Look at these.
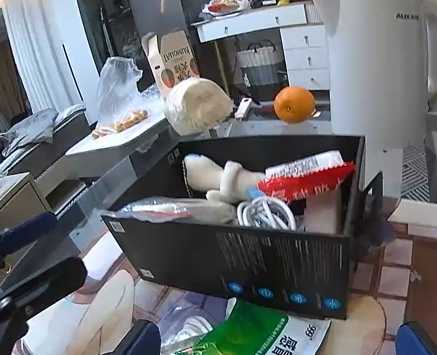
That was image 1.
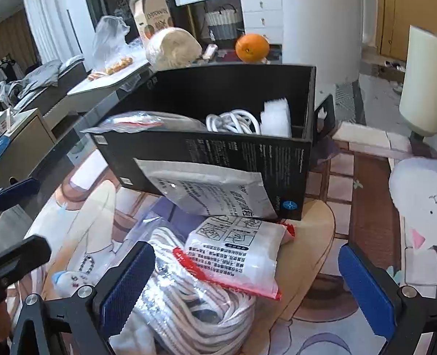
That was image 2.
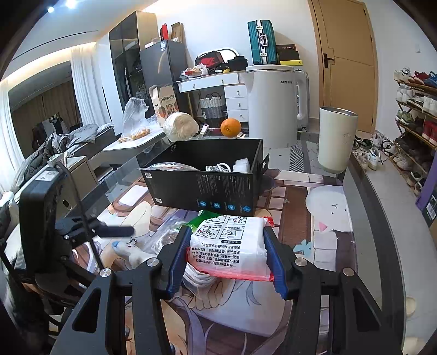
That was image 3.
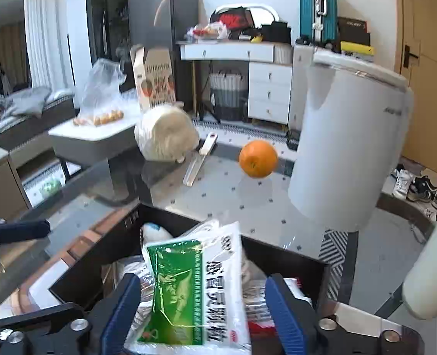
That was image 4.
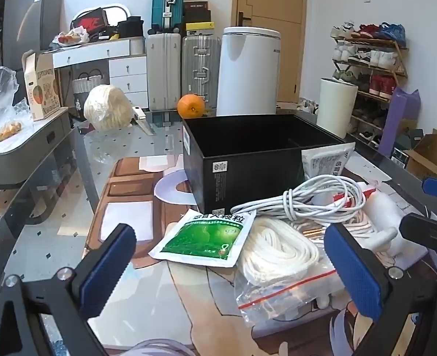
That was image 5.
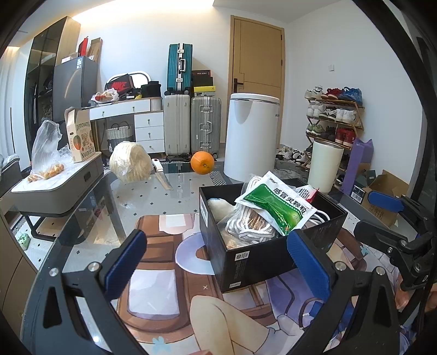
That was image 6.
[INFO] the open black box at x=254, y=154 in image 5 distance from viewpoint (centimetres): 20.3
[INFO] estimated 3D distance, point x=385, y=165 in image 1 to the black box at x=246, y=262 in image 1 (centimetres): 23.3
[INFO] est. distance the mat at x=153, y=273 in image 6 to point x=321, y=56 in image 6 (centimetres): 247.7
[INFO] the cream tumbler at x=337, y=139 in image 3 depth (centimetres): 25.4
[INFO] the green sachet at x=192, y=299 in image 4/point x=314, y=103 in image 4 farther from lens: point x=314, y=103 in image 4
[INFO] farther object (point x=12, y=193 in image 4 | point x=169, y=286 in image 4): point x=12, y=193 in image 4
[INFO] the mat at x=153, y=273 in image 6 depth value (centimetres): 17.2
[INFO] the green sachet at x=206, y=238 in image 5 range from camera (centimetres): 17.8
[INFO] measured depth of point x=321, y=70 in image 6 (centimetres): 143.5
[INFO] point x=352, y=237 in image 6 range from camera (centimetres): 22.4
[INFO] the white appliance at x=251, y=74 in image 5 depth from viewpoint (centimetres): 42.9
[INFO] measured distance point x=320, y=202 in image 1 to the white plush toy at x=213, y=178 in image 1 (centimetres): 10.5
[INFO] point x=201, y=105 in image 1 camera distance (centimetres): 52.5
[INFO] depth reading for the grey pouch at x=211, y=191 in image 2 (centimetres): 11.5
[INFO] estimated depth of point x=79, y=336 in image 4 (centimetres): 5.4
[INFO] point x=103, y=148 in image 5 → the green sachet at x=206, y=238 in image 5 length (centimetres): 30.1
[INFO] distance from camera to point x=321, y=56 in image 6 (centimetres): 135.3
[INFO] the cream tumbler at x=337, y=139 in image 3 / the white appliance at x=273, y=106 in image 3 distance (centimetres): 18.3
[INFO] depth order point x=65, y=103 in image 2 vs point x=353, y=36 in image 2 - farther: point x=65, y=103 in image 2
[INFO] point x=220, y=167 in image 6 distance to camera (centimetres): 52.8
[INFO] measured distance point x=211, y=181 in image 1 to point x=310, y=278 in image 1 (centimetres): 14.6
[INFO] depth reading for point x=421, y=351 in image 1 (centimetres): 6.2
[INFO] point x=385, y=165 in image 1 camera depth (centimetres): 29.5
